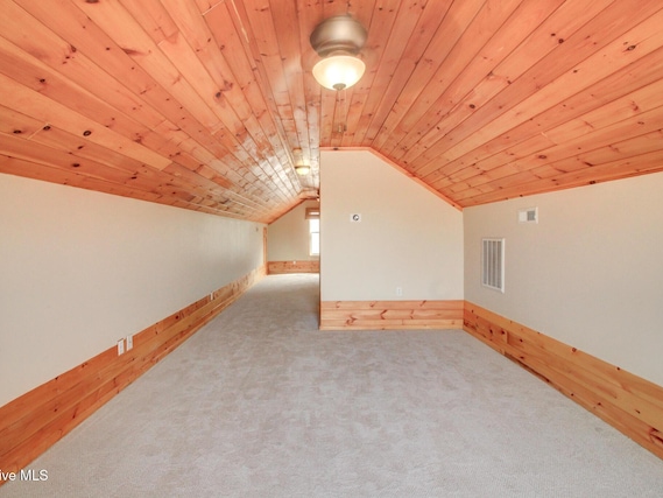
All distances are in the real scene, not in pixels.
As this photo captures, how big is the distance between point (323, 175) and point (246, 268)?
3.79 meters

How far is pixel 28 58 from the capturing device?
1.04 metres

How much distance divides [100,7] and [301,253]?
920cm

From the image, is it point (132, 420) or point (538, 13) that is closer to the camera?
point (538, 13)

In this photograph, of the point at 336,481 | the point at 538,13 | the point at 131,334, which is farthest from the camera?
the point at 131,334

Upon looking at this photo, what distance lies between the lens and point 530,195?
9.66 feet

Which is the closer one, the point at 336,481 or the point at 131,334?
the point at 336,481

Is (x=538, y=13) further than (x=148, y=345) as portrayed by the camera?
No

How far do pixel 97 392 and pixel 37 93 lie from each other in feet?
6.58

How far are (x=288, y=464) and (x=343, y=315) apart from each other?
99.0 inches

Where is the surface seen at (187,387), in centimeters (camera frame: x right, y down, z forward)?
(-119, 113, 257)

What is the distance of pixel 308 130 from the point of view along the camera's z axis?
125 inches

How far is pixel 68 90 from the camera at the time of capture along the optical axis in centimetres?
126

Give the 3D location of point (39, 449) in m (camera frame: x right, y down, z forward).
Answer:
(-1.65, 1.13, 1.73)

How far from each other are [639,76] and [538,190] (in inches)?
59.2

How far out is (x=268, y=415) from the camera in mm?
2188

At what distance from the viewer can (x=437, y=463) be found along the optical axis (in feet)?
5.76

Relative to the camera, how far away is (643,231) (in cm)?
200

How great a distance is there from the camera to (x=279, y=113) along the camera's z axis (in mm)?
2611

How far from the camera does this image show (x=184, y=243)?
12.7ft

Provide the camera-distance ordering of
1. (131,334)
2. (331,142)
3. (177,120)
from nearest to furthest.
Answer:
(177,120)
(131,334)
(331,142)

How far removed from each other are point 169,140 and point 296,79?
3.07ft

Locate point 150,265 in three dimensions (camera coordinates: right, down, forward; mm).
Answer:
(-1776, 160, 3061)
